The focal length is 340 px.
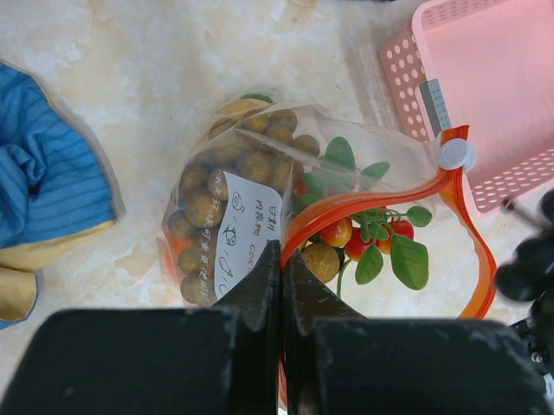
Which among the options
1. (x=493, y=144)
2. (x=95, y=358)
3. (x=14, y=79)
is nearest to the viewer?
(x=95, y=358)

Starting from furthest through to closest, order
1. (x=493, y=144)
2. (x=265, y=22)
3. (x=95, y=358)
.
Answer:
(x=493, y=144) → (x=265, y=22) → (x=95, y=358)

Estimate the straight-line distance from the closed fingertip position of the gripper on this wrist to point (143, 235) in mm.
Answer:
227

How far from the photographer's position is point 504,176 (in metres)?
0.400

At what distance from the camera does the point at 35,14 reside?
292 mm

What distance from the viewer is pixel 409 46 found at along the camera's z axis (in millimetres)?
315

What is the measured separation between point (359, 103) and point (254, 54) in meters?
0.125

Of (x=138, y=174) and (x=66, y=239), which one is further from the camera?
(x=138, y=174)

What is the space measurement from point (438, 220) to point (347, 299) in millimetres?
150

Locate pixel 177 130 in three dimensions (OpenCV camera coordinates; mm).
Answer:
(-101, -76, 330)

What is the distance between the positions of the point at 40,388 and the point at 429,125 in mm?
359

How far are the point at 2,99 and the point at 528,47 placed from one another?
0.576 m

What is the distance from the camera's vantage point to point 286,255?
12.4 cm

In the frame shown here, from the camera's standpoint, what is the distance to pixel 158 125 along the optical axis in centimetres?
32.5

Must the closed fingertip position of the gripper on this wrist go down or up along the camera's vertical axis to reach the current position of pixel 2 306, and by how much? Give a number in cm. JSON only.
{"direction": "down", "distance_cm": 6.4}

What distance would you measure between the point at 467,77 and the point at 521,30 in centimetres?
10.0

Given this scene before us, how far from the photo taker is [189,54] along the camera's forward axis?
0.327 meters

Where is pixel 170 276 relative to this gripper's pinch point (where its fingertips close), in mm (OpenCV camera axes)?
(-113, 50, 191)

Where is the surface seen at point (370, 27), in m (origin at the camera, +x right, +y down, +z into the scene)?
(0.099, -0.201, 0.372)

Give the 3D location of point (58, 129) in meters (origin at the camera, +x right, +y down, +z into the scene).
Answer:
(-0.190, -0.067, 0.284)

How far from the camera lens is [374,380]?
0.099 feet

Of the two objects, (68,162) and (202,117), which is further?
(202,117)

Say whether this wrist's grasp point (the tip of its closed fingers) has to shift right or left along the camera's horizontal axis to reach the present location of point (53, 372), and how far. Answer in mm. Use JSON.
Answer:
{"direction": "left", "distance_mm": 22}

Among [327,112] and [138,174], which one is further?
[327,112]

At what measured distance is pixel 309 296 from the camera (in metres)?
0.087

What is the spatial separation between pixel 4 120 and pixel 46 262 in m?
0.125

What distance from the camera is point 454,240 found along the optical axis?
0.423 metres
